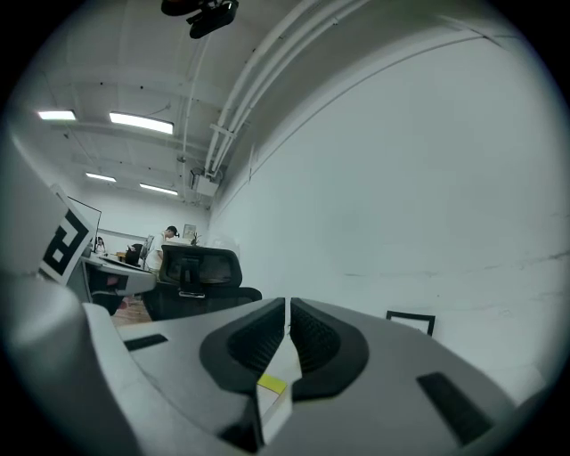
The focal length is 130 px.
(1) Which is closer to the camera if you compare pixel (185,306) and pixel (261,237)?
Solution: pixel (185,306)
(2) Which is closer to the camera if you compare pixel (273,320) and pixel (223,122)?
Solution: pixel (273,320)
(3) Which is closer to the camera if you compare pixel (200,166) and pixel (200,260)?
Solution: pixel (200,260)
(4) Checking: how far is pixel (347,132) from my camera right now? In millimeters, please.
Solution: ~594 mm
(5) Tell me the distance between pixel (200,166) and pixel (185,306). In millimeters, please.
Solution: ~4016 mm
